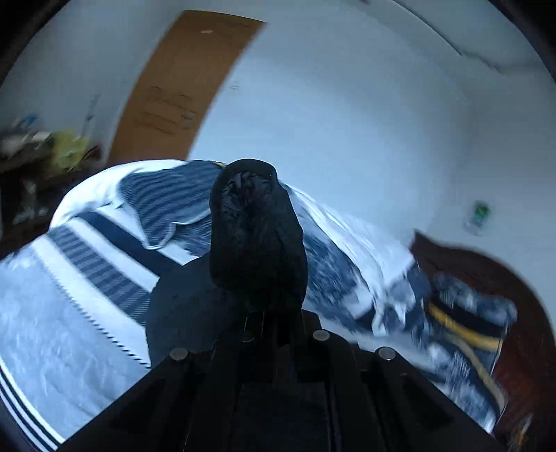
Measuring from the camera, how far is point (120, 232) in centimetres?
51.4

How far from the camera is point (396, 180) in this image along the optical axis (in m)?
1.784

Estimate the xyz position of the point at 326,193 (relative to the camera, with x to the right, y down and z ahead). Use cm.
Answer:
(43.3, -40.3, 184.1)

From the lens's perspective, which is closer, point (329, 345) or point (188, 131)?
point (329, 345)

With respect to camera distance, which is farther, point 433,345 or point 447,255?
point 447,255

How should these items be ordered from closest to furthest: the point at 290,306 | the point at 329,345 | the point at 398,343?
the point at 329,345 → the point at 290,306 → the point at 398,343

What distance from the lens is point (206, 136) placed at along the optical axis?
1655 mm

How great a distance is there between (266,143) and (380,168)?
1.073 metres

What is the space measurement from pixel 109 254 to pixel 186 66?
1968 mm

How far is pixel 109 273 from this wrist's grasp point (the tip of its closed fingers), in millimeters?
463

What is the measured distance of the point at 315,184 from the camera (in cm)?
181.6

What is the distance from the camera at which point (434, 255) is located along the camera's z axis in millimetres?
1615

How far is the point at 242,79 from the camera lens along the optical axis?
1.466m

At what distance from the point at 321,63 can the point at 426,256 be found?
208.0cm

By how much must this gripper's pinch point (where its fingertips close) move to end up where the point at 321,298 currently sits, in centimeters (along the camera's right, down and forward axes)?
(17.2, 20.6, 67.8)

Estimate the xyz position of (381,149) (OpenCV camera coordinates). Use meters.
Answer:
(0.963, -0.827, 1.689)

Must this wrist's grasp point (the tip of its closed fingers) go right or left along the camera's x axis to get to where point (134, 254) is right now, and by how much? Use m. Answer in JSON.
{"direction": "left", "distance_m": 0.390}

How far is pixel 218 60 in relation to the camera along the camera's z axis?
4.516 feet

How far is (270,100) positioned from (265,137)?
349 millimetres

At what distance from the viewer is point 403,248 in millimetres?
1066

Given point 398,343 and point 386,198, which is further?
point 386,198

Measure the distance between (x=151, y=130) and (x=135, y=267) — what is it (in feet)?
6.021

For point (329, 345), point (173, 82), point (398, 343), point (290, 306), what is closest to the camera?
point (329, 345)

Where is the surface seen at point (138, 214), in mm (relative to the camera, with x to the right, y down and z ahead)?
(-473, -82, 608)

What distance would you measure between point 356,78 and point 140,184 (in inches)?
76.70

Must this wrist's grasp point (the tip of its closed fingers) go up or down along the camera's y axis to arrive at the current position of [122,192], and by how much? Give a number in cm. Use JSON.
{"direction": "up", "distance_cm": 20.2}

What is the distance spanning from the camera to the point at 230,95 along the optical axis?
1.524 meters
